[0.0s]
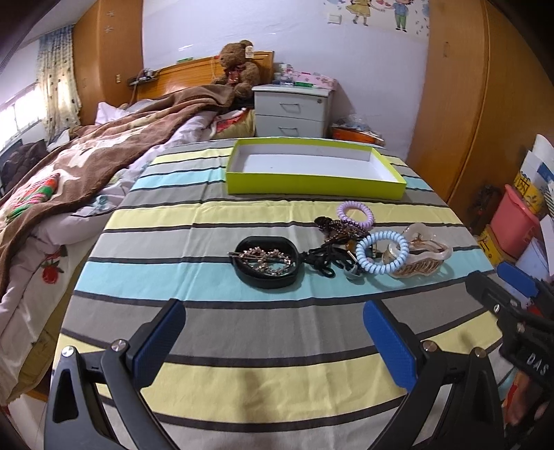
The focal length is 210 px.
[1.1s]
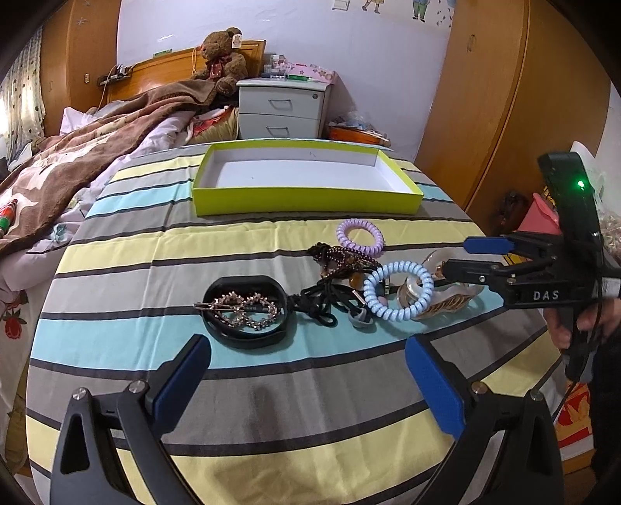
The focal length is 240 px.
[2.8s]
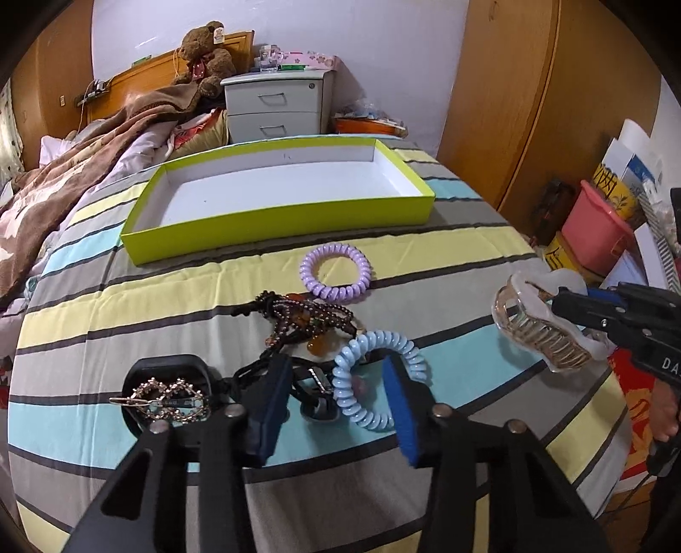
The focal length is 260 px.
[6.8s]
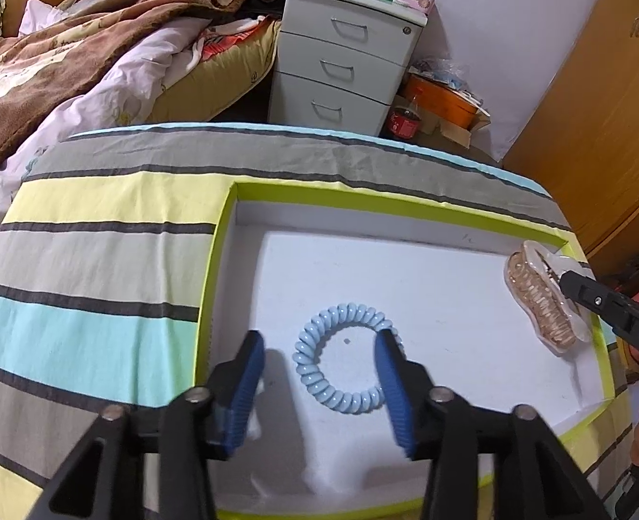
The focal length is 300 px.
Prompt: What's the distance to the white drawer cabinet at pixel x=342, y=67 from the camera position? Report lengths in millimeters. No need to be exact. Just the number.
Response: 739

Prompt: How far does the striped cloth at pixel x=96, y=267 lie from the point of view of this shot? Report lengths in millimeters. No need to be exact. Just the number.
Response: 134

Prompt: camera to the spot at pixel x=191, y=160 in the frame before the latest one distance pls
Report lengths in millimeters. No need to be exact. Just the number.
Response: 254

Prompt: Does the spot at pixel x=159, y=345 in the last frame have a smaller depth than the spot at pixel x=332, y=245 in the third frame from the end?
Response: Yes

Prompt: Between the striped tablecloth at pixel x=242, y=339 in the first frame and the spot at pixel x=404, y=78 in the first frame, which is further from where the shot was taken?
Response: spot at pixel x=404, y=78 in the first frame

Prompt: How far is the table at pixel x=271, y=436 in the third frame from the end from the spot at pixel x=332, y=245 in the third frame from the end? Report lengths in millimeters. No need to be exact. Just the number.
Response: 175

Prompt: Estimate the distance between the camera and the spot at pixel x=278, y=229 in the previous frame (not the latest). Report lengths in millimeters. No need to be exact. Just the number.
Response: 200

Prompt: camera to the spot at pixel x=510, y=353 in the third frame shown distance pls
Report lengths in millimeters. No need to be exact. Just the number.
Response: 156

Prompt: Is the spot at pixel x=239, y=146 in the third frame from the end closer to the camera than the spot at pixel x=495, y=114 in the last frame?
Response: Yes

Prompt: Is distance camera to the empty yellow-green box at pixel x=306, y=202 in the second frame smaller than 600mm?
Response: Yes

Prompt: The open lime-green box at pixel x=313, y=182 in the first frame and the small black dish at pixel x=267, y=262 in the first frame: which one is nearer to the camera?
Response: small black dish

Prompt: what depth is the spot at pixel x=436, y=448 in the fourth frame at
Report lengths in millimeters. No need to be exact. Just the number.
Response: 62

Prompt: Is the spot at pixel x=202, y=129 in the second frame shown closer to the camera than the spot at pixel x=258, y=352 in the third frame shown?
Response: No

